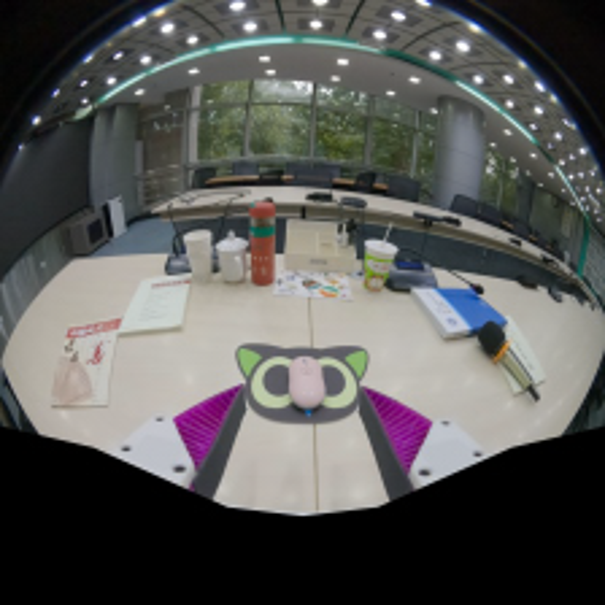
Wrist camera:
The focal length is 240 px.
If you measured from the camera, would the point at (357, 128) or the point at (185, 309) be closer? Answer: The point at (185, 309)
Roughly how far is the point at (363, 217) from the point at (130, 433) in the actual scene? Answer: 1.80 meters
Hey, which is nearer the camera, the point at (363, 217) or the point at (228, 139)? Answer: The point at (363, 217)
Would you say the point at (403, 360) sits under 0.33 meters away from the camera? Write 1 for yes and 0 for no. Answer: 0
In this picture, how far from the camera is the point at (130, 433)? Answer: 0.26 meters
